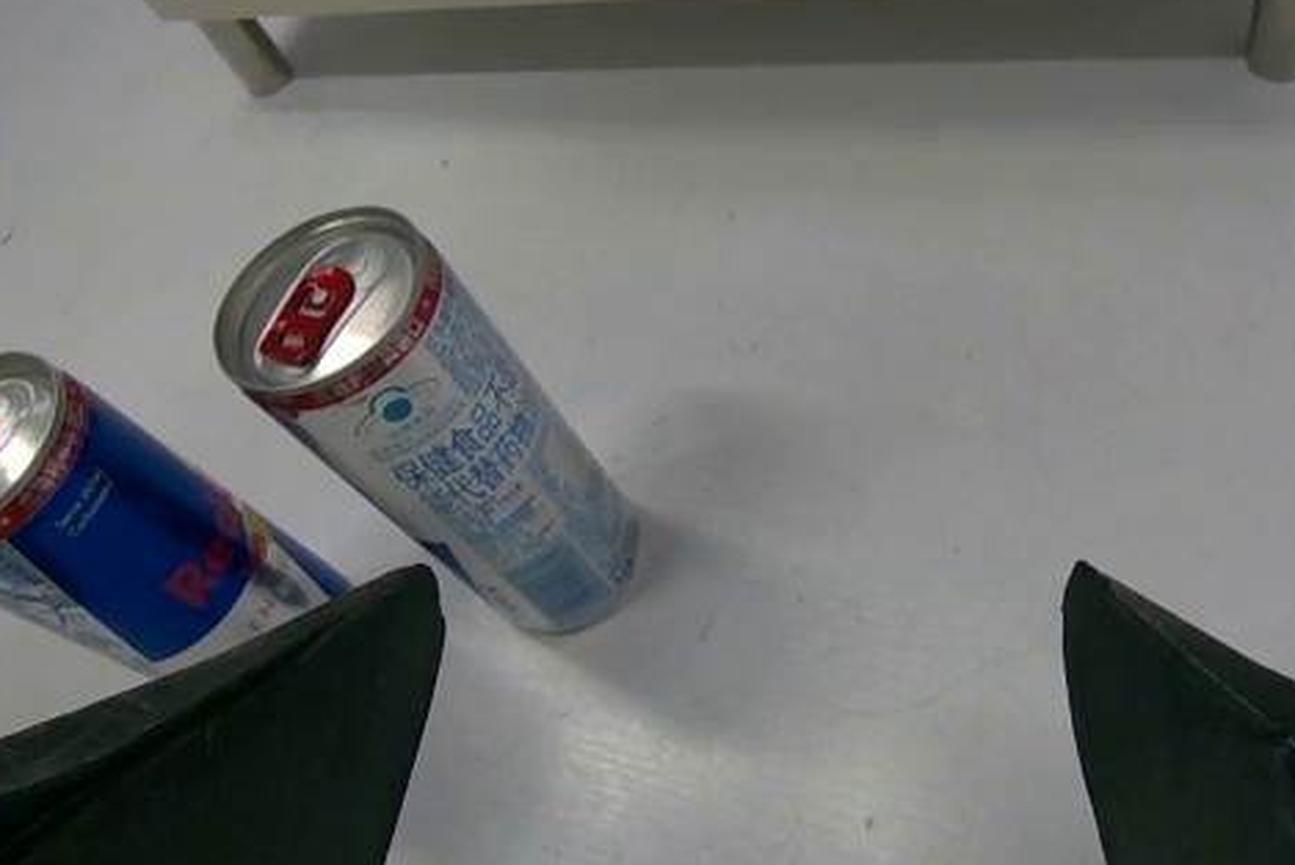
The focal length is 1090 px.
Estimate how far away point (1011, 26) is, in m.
0.423
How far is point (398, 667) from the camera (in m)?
0.135
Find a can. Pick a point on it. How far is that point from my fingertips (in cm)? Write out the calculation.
Where the fingertips would meet: pixel (746, 599), depth ~ 14.9 cm
Can: pixel (23, 490), depth ~ 23.1 cm
Forward = object depth - fingertip depth = 23.1 - 14.9 = 8.2 cm
Right of the fingertips ~ -15.8 cm
Down from the fingertips ~ -1.3 cm
Distance = sqrt(forward**2 + right**2 + down**2) = sqrt(8.2**2 + (-15.8)**2 + (-1.3)**2) = 17.8 cm
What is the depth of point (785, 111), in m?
0.431
